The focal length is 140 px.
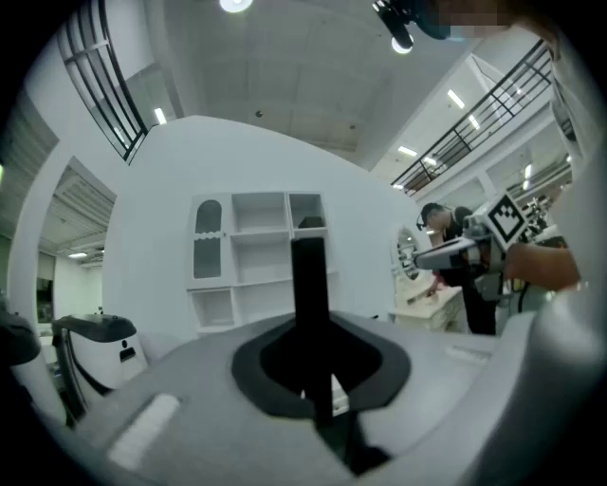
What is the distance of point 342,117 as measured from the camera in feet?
11.579

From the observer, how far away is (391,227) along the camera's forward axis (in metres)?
1.568

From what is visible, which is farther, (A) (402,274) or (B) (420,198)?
(B) (420,198)

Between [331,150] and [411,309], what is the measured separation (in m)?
5.097

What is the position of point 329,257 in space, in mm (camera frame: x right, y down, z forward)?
(164, 122, 1052)

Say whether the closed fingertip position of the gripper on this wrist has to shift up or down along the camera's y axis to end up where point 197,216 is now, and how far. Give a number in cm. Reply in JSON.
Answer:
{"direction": "up", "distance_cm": 22.2}

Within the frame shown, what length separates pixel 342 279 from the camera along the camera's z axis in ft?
3.981

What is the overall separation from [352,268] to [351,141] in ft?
17.100

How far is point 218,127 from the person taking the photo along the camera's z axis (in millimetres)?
1402

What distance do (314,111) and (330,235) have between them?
4.262 meters

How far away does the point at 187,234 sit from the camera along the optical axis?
777 millimetres

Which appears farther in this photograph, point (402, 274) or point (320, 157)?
point (320, 157)

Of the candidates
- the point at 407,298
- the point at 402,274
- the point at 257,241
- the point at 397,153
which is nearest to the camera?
the point at 257,241

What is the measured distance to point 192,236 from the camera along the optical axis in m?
0.783

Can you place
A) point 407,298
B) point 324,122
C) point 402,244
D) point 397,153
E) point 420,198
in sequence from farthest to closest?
point 397,153 > point 324,122 > point 420,198 > point 402,244 > point 407,298

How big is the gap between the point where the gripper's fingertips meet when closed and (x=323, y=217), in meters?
1.004

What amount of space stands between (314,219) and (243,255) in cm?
62.3

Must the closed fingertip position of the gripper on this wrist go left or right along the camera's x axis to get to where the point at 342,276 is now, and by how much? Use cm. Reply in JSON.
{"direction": "right", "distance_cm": 30.3}

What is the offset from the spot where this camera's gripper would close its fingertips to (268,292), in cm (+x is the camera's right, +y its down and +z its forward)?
(-30.4, 34.3, 93.4)

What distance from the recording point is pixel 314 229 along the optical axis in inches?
39.96

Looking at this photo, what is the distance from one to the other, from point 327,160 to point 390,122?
383.7cm

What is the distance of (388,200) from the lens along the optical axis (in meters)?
1.704

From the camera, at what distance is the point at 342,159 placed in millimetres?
1724

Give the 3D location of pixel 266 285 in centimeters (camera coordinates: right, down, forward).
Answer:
(-32.0, 33.9, 105.6)

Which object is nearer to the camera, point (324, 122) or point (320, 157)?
point (320, 157)

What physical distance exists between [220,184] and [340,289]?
1396 mm

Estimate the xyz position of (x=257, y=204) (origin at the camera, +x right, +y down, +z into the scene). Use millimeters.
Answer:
(-417, -308, 1139)
